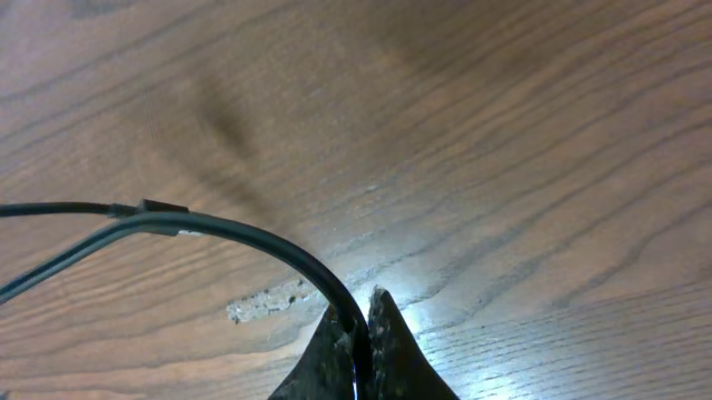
the spot at (383, 333) camera distance (cm): 6.9
est. distance the spot at (246, 363) to the spot at (557, 337) (cm): 18.9
camera range to the spot at (115, 187) (cm): 23.7
the spot at (246, 363) observed depth (cm): 23.9
true distance the spot at (115, 187) to the spot at (345, 193) (cm): 15.8
